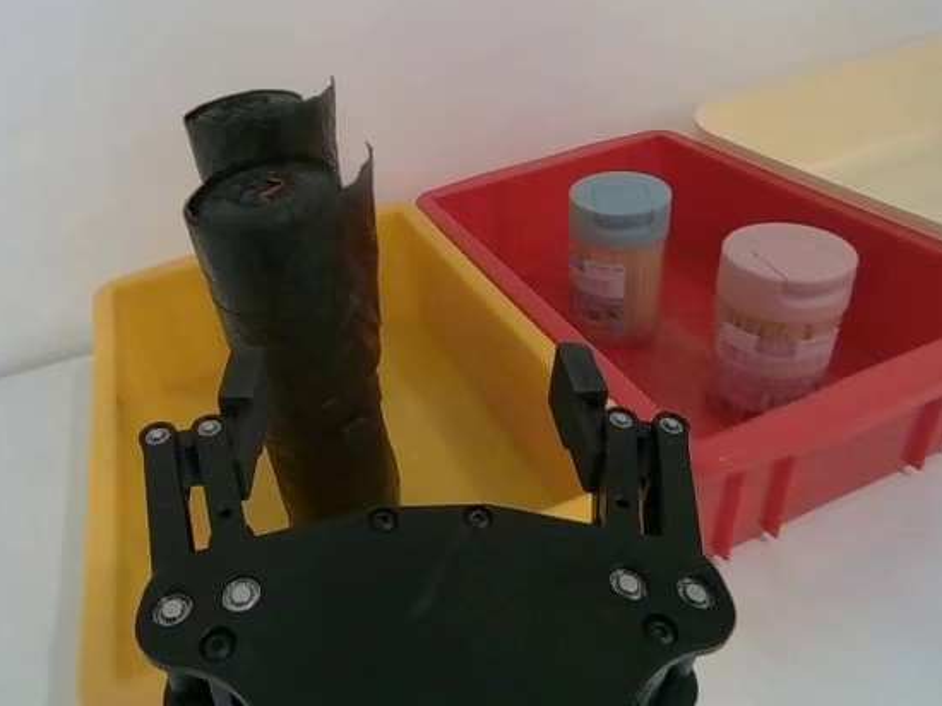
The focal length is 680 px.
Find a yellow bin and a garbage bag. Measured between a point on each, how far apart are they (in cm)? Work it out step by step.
Yellow bin: pixel (115, 448), depth ≈ 25.4 cm
Garbage bag: pixel (293, 347), depth ≈ 19.3 cm
Offset across the image ≈ 8.8 cm
Depth offset = 25.4 - 19.3 = 6.1 cm
Straight-line distance = √(offset across the image² + depth offset²) = √(8.8² + 6.1²) = 10.7 cm
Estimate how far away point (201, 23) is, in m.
0.38
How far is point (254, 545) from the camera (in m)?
0.11
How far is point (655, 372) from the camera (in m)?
0.35
